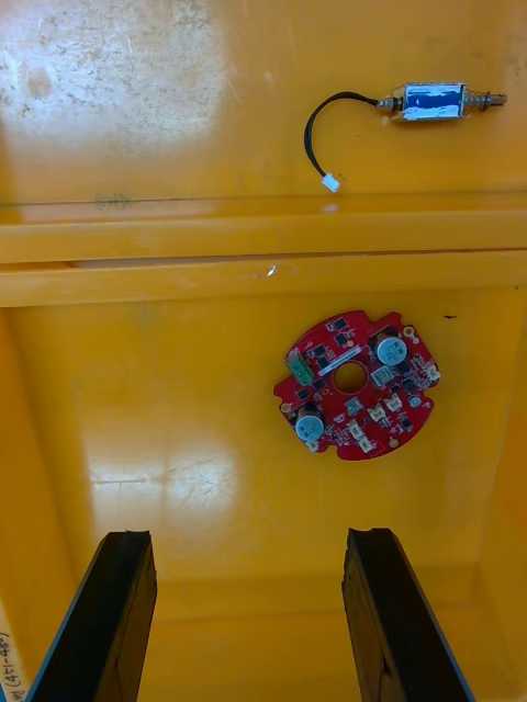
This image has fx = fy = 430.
### Can I get the width of the circuit board?
1) 89 mm 2) 48 mm
1

### Depth of the circuit board from the viewer?
1) 251 mm 2) 422 mm
1

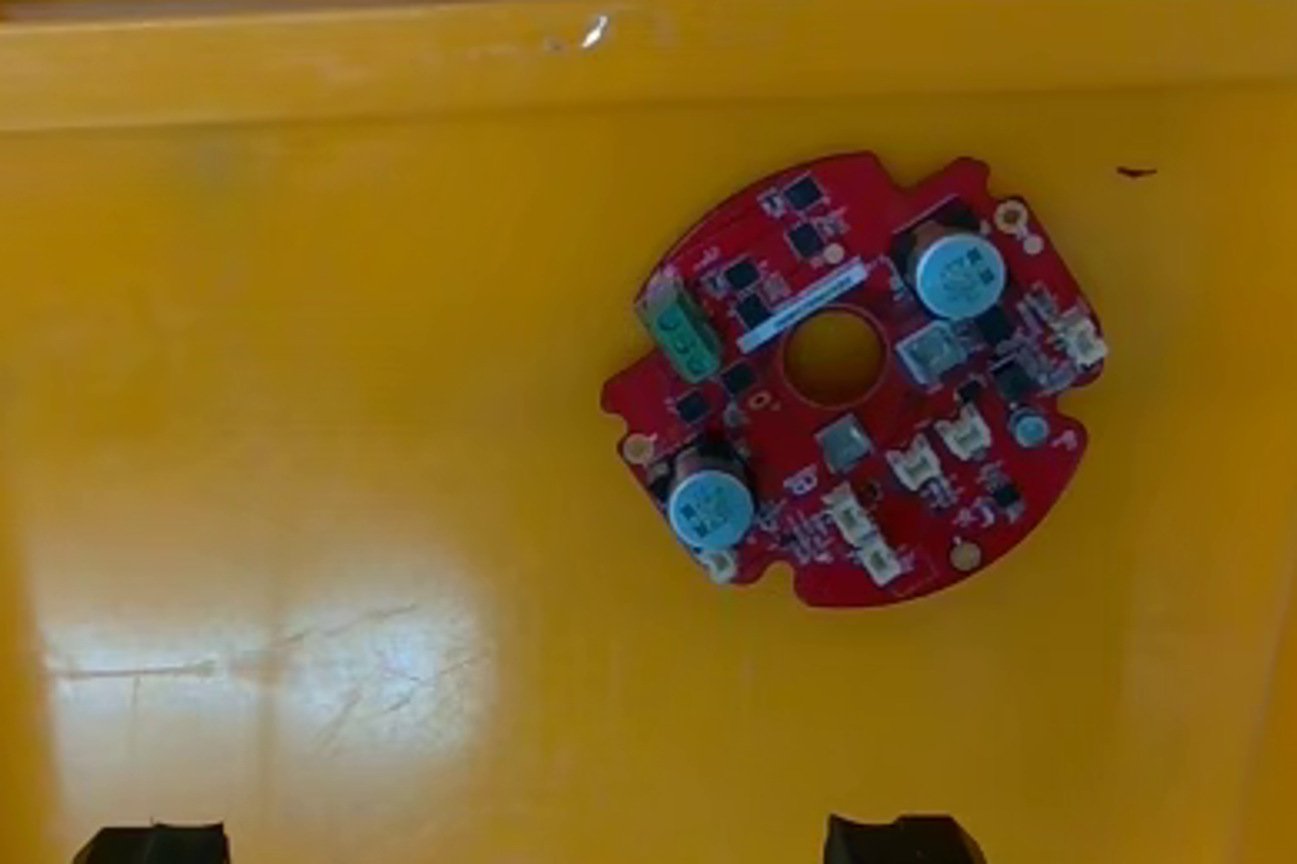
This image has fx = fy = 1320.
### Depth of the circuit board from the viewer?
1) 255 mm 2) 116 mm
1

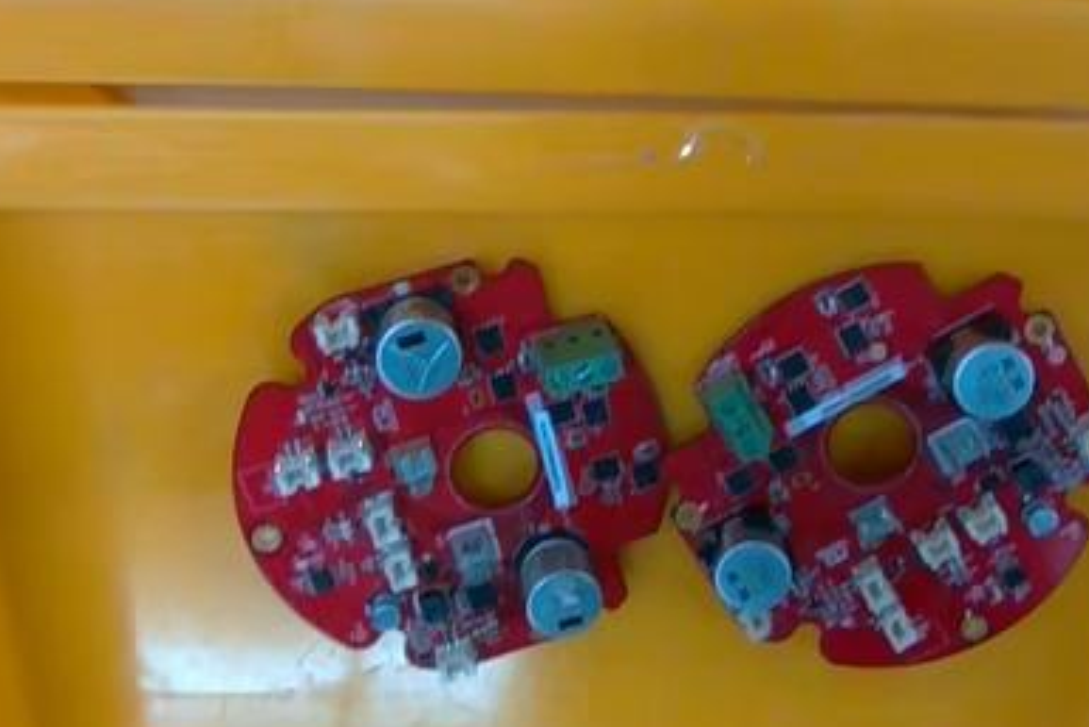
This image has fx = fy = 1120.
### Depth of the circuit board located at (999, 420) from the viewer?
1) 105 mm 2) 236 mm 3) 158 mm 4) 355 mm
2

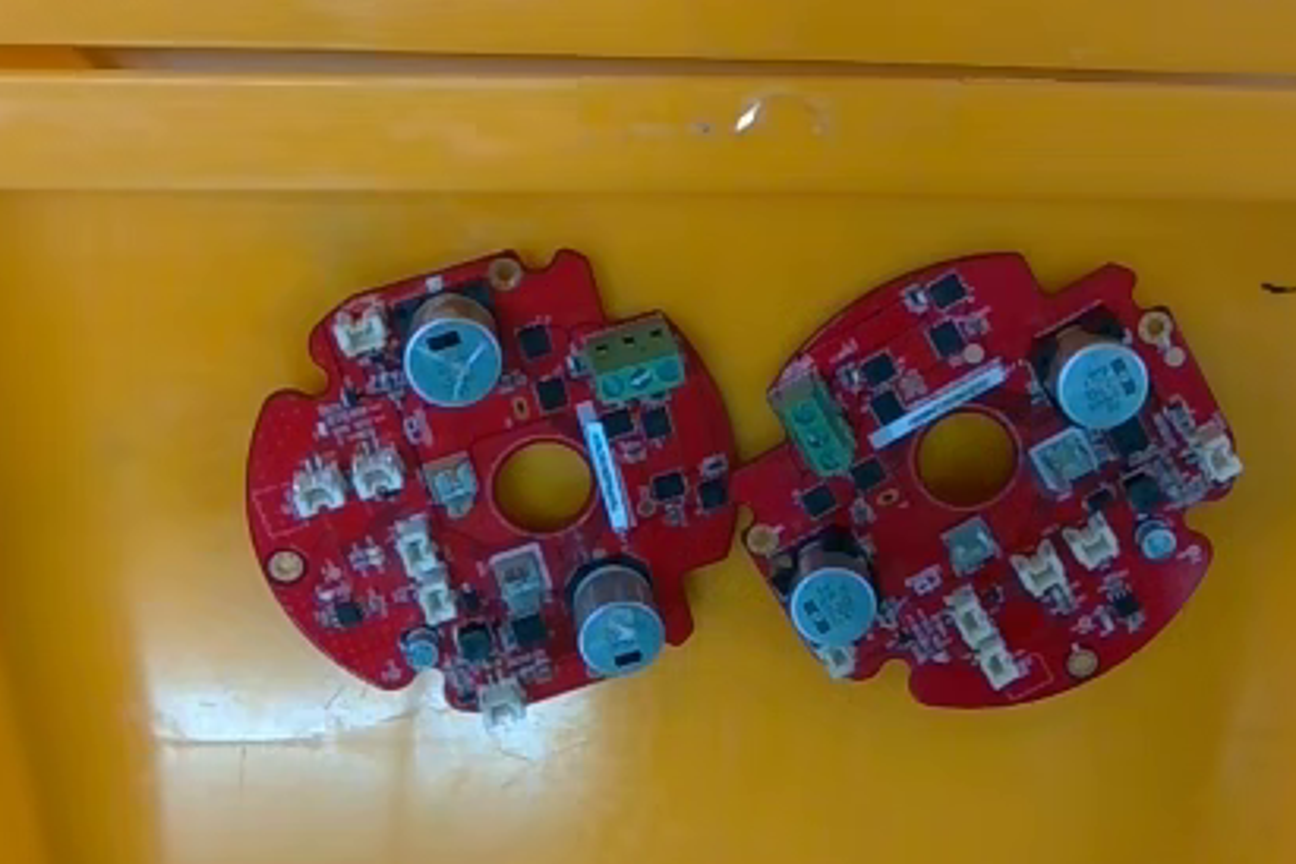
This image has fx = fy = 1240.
### Depth of the circuit board located at (1108, 424) from the viewer?
1) 360 mm 2) 991 mm 3) 597 mm 4) 217 mm
4

